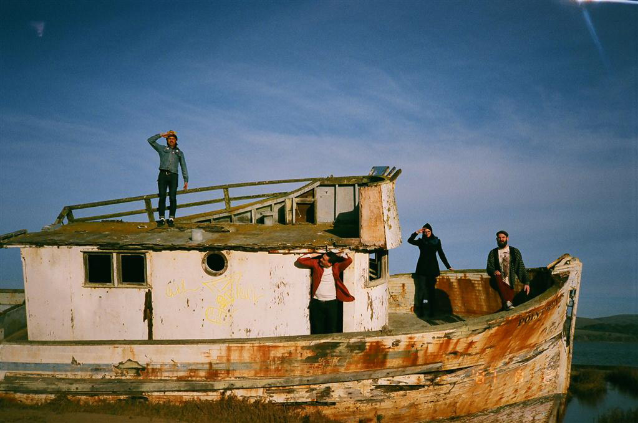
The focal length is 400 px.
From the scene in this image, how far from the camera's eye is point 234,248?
6.72 m

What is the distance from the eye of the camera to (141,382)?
6.41 meters

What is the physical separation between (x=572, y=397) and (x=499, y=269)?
5775mm

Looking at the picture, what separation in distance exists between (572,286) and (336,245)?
5.53m

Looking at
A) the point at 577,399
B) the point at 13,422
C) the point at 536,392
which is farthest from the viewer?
the point at 577,399

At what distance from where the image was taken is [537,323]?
7.46m

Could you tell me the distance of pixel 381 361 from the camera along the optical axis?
6.39 m

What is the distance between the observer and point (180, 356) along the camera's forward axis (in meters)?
6.36

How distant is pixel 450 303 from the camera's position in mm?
10531

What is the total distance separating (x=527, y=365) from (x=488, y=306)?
2357 millimetres

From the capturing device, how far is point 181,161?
858cm

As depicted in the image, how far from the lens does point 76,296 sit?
6.94m

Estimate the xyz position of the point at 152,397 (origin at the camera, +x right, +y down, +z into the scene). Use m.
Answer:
(-2.69, 3.00, 6.42)

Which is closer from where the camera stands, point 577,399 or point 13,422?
point 13,422

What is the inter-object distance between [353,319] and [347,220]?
9.19ft

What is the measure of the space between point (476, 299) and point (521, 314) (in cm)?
335

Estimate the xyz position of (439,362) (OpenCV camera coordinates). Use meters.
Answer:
(2.00, 2.50, 6.58)

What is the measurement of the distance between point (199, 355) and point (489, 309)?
725cm

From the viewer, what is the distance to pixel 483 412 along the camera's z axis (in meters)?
7.34

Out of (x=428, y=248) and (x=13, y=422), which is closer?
(x=13, y=422)

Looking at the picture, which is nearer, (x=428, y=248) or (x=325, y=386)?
(x=325, y=386)

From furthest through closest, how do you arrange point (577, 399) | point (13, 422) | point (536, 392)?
point (577, 399) → point (536, 392) → point (13, 422)

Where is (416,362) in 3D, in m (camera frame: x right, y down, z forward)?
(1.59, 2.47, 6.50)
